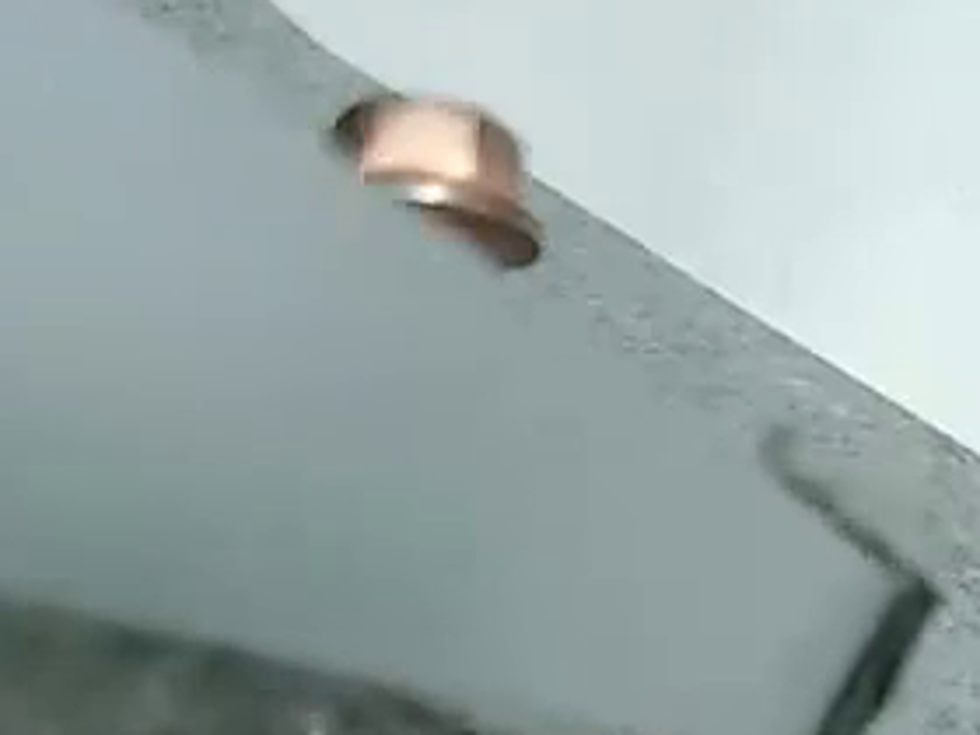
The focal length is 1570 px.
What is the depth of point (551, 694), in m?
0.074
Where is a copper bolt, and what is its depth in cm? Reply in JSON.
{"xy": [439, 152], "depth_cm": 11.7}
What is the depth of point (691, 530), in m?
0.076
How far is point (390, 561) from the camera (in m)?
0.066
